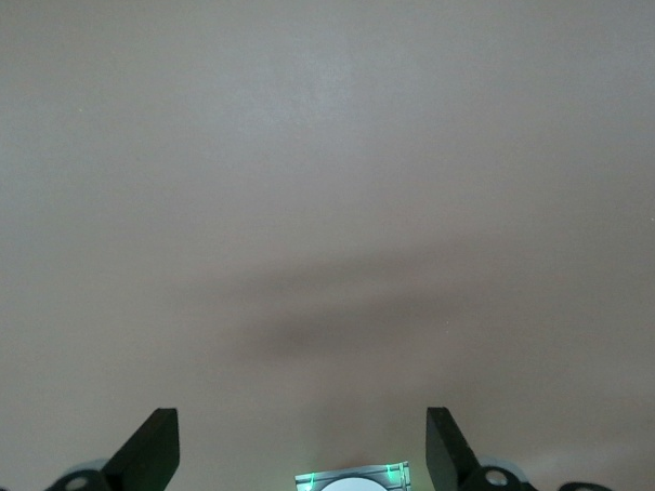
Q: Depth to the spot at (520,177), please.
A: 61.1 cm.
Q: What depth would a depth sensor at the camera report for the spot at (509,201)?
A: 61.8 cm.
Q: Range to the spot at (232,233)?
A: 62.6 cm.
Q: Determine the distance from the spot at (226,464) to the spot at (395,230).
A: 48.8 cm.
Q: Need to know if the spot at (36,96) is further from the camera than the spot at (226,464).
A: Nope.
